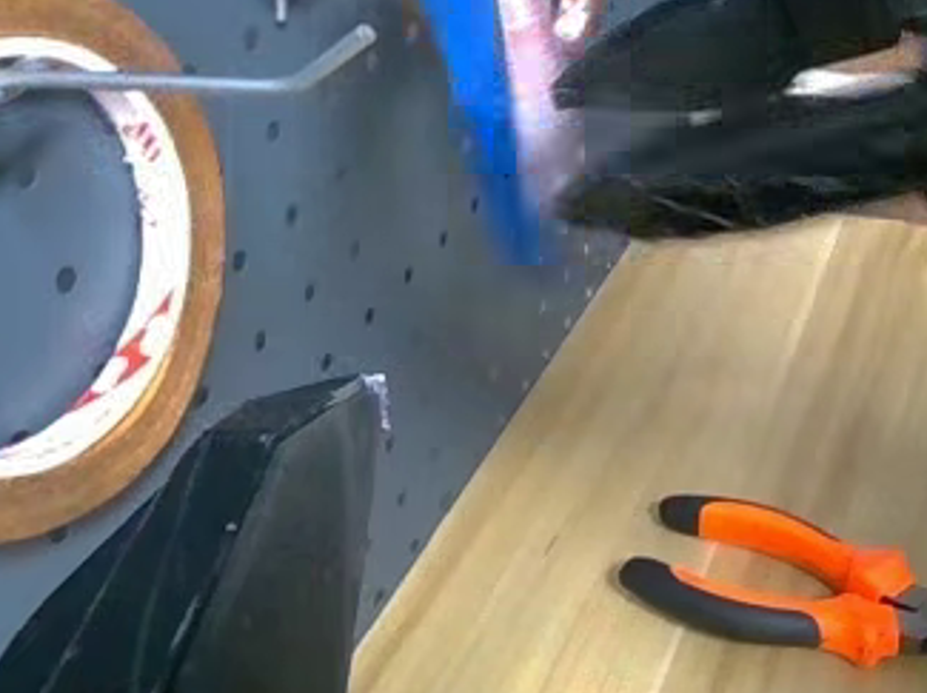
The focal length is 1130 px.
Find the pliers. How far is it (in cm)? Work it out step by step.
Location: (879, 617)
Edges: (859, 664), (888, 548)
Size in the image = √((888 − 859)² + (664 − 548)²) = 120 px
Real size ≈ 4.1 cm
Distance from the camera = focal length × real size ÷ size in the image = 1130 × 4.1 ÷ 120 = 38.6 cm
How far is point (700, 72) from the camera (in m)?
0.249
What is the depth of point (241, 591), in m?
0.070
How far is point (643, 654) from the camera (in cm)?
35.9
